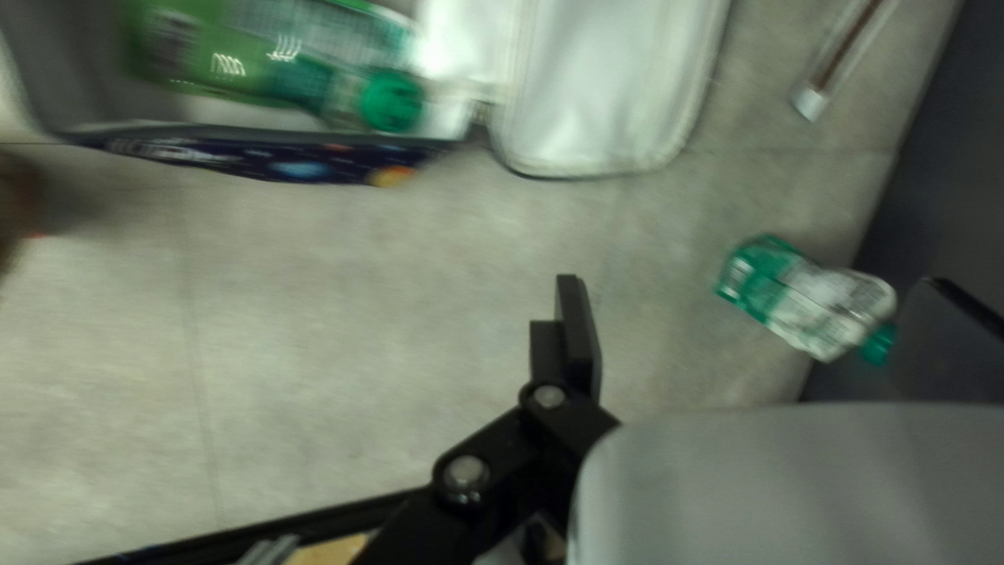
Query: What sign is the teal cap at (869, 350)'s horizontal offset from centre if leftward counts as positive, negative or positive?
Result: negative
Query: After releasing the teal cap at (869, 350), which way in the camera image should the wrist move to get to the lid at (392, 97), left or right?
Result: left
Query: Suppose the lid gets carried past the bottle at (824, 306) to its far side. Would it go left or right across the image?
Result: right
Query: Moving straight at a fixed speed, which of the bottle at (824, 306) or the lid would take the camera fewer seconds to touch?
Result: the lid
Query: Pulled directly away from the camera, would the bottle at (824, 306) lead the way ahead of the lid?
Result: yes
